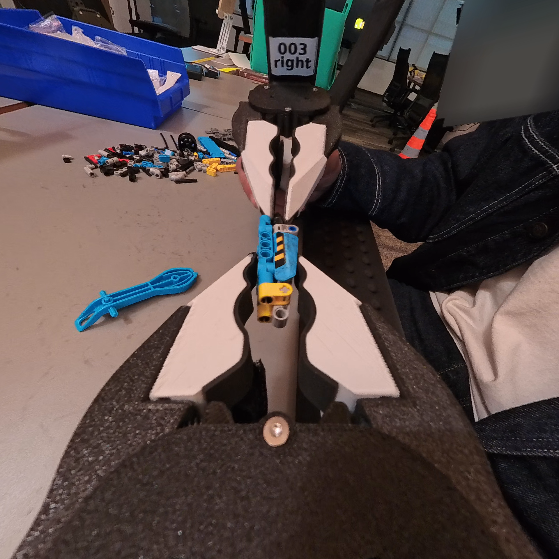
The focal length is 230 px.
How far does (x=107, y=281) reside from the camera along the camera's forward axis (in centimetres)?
21.2

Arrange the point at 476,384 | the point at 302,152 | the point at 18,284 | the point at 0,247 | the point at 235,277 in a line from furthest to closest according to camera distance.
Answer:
1. the point at 476,384
2. the point at 0,247
3. the point at 18,284
4. the point at 302,152
5. the point at 235,277

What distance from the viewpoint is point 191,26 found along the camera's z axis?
2.45m

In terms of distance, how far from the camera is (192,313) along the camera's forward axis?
90 millimetres

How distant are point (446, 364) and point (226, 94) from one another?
90.7 cm

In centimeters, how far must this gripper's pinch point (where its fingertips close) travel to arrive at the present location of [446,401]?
11.1

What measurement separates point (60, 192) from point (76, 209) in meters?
0.04

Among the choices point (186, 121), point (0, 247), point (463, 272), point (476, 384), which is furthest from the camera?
point (186, 121)

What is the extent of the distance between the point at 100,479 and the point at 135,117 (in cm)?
56.2

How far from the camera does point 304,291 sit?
4.06 inches

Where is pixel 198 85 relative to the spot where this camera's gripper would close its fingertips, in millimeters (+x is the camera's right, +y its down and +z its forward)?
(-257, -600, 591)

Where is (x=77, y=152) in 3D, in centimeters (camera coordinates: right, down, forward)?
(-29.7, -18.7, 34.4)

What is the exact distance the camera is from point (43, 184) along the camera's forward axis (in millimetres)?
281

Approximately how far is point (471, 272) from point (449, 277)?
0.03 meters

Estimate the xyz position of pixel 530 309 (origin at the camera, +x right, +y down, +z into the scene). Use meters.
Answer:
(0.248, 0.029, 0.232)

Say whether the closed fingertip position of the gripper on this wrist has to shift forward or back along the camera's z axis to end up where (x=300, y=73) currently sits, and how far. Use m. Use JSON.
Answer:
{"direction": "forward", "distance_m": 0.057}

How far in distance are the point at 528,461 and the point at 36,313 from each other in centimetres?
38.9

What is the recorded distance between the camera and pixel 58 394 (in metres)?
0.15

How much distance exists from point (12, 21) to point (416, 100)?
395.6 centimetres

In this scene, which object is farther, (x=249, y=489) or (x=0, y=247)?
(x=0, y=247)

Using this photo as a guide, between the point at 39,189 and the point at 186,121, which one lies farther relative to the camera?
the point at 186,121

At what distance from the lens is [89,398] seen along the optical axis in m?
0.15

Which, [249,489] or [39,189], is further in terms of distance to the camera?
[39,189]

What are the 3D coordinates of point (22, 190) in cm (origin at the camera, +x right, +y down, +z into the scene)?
(-29.3, -10.1, 26.7)

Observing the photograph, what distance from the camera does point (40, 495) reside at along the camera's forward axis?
0.12 metres

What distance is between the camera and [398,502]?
0.04m

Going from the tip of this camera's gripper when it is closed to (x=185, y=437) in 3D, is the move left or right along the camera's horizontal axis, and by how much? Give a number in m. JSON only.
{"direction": "left", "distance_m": 0.020}
